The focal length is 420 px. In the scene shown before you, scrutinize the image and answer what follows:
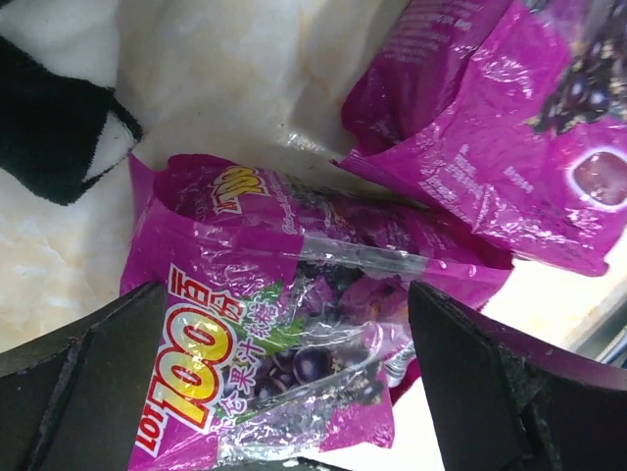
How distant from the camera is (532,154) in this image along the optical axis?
161 millimetres

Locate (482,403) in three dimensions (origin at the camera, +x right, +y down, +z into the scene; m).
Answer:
(0.037, 0.037, 0.095)

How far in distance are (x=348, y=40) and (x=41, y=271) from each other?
0.529ft

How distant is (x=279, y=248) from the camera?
13.5 cm

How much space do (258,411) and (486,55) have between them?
14.7 cm

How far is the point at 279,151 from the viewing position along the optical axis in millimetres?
187

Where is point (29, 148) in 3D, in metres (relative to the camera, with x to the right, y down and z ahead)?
(-0.092, -0.028, 0.130)

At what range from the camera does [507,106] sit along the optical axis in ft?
0.466

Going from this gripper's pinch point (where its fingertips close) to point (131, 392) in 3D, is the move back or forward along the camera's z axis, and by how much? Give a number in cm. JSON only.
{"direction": "back", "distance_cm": 3.6}

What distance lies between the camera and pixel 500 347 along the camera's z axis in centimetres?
8.9

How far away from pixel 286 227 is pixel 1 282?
128 millimetres

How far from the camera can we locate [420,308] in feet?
0.446

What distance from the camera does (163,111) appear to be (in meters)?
0.161

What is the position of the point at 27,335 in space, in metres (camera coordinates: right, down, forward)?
(-0.130, 0.045, 0.183)

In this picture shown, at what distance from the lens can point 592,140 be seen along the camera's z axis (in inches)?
6.52

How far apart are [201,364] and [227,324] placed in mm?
20

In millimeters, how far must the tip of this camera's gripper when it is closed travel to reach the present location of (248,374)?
35

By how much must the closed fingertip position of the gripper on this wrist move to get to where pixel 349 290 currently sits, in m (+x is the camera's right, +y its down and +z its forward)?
(0.022, 0.000, 0.004)

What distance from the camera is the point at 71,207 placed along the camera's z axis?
165 millimetres

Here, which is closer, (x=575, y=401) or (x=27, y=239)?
(x=575, y=401)

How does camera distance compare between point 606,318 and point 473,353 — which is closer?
point 473,353

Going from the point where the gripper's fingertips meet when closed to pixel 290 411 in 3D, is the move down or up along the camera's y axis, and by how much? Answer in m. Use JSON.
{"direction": "down", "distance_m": 0.051}

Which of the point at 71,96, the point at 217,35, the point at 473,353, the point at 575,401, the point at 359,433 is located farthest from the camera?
the point at 359,433

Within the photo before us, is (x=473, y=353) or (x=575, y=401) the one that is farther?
(x=473, y=353)

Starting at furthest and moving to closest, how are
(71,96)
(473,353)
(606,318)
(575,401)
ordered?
(606,318) > (71,96) > (473,353) > (575,401)

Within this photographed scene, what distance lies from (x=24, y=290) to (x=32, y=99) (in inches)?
3.56

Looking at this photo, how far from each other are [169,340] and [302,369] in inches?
1.99
